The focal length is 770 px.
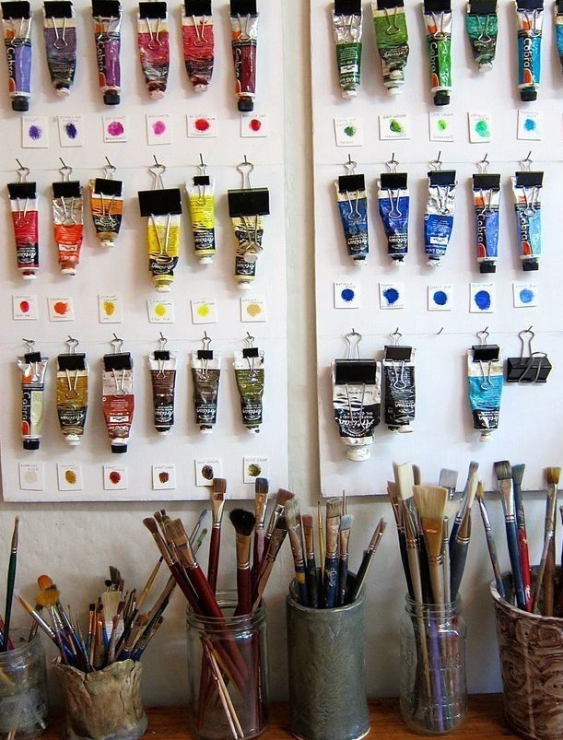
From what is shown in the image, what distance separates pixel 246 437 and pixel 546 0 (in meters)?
0.78

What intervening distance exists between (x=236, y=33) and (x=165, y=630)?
907mm

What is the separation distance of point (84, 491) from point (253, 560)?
0.95ft

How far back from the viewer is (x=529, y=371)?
1.15m

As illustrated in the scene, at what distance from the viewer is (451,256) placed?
116 cm

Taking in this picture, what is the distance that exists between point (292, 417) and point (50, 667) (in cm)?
55

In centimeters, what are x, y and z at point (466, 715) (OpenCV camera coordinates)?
(27, 51, 111)

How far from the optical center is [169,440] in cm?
118

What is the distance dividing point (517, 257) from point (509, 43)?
31 cm

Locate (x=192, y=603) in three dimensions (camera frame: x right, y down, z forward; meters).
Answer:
(-0.13, 0.33, 1.08)

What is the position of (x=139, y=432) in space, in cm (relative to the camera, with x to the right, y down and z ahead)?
(-22, 10, 118)

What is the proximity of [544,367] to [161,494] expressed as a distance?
2.00 ft

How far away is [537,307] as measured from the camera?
1163 mm

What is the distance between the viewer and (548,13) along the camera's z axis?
114 cm

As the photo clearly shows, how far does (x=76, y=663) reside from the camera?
1.08 metres

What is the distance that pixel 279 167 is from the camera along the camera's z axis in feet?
3.78

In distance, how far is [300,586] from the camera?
107 cm

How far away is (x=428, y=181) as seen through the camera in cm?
115
